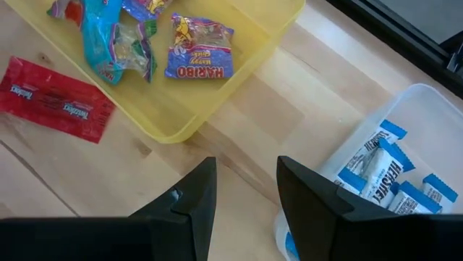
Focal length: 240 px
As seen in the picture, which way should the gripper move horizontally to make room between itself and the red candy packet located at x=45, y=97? right
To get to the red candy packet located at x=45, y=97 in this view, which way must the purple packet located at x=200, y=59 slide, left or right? left
